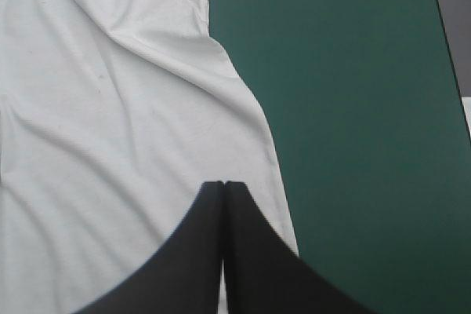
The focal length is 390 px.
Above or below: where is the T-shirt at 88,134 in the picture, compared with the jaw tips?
The T-shirt at 88,134 appears above the jaw tips in the picture.
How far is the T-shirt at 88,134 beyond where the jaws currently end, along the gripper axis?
Roughly 8.8 inches ahead of the tips.
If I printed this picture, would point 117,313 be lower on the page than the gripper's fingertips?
Yes.
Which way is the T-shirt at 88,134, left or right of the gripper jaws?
From what I can see, left.
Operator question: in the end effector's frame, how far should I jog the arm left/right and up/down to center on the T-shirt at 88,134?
Shift 4.8 inches left and 3.0 inches down.
